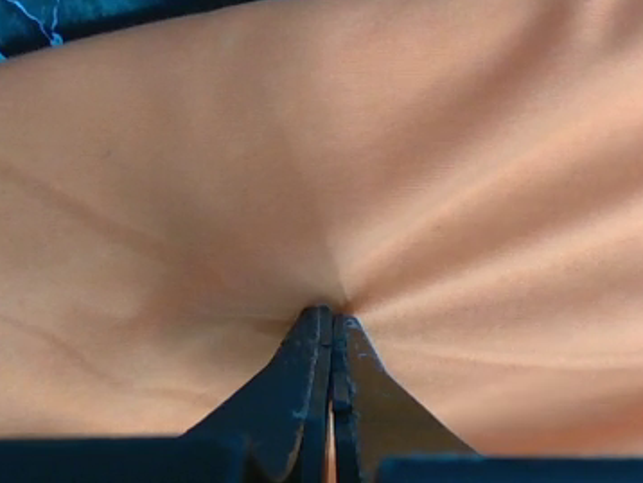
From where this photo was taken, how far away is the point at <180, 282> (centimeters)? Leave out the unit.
14.7
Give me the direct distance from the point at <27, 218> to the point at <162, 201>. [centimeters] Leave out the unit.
2.6
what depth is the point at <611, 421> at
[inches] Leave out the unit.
6.7
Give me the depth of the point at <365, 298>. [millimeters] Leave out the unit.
149
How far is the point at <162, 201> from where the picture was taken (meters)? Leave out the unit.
0.137
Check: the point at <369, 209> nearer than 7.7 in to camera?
yes
